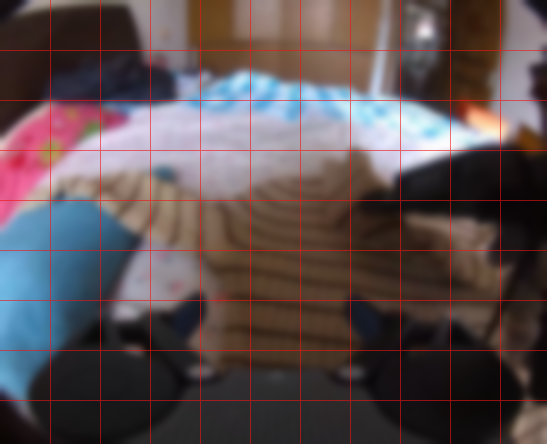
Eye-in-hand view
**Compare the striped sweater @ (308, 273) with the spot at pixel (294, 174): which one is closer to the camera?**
The striped sweater @ (308, 273).

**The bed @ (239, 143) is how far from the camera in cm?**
46.0 cm.

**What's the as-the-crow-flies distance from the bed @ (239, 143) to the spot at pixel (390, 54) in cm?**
274.4 cm.

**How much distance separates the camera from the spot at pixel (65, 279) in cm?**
14.3 cm.

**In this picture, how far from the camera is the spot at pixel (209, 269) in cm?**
23.5 cm.

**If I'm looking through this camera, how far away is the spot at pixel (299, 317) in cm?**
19.2 cm.

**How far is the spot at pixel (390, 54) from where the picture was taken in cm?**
203.0 cm.

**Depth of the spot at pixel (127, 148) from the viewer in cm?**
43.1 cm.

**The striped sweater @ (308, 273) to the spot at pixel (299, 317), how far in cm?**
4.4 cm.

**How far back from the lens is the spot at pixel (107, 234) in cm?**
19.6 cm.

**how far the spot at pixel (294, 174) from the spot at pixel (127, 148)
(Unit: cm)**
34.3 cm.

